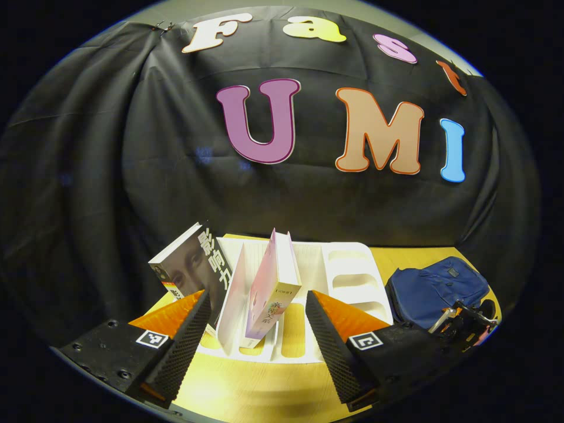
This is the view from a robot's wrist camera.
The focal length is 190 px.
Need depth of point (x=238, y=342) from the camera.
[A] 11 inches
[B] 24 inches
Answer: [A]
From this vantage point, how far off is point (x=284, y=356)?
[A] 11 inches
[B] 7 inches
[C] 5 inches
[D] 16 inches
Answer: [A]
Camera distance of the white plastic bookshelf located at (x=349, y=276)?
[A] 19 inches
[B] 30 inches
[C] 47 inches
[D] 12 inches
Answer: [D]
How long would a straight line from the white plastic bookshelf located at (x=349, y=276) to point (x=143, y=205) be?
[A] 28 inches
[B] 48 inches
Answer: [A]
